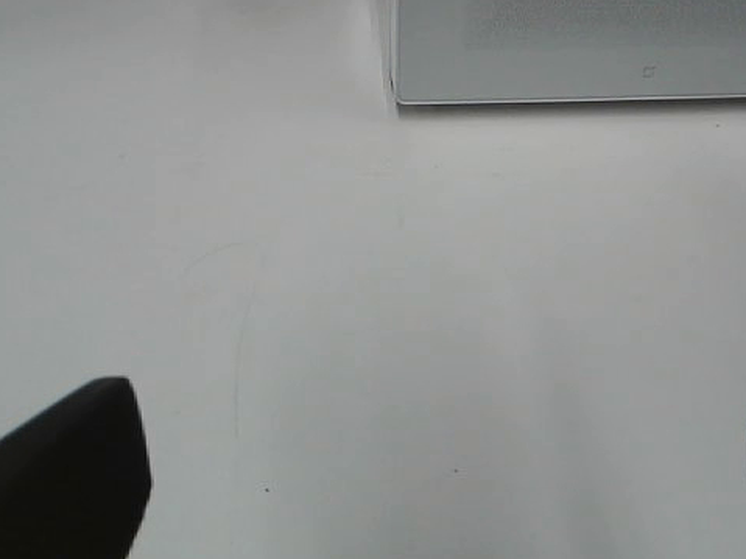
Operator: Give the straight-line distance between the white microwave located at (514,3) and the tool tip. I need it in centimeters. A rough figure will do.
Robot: Right now, the white microwave located at (514,3) is 40 centimetres from the gripper tips.
